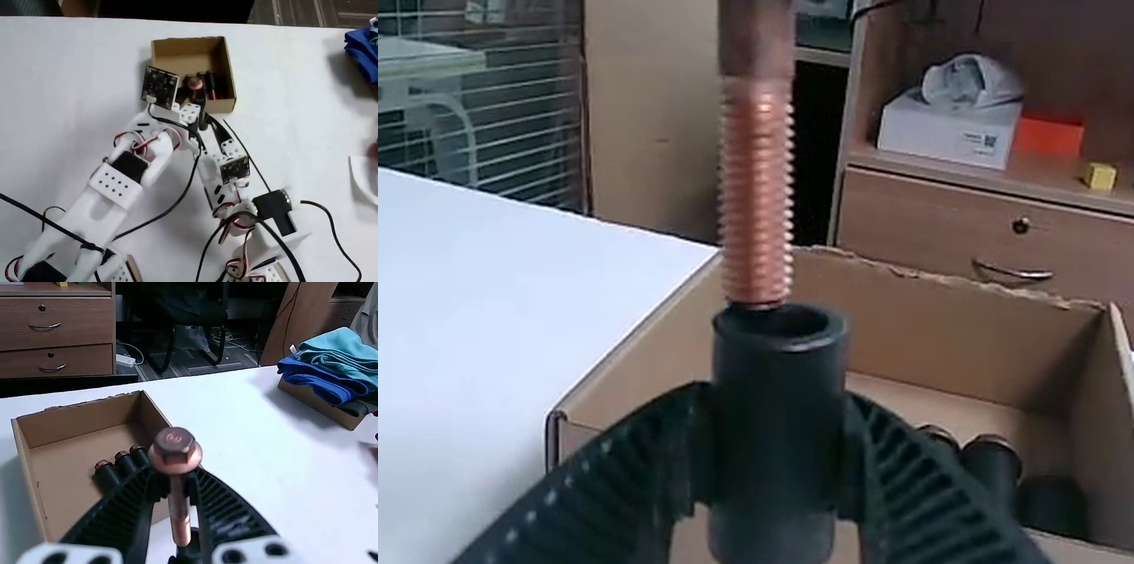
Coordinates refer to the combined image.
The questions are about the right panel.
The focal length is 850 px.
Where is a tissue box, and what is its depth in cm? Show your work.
Pixel: (955, 125)
Opposite edges: (882, 121), (1013, 136)
Span in the image = sqrt((1013 - 882)^2 + (136 - 121)^2) = 132 px
True span: about 16.2 cm
Distance from the camera = focal length * true span / span in the image = 850 * 16.2 / 132 = 104.3 cm
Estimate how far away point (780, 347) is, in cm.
11.3
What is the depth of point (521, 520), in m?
0.10
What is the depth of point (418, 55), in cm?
91.7
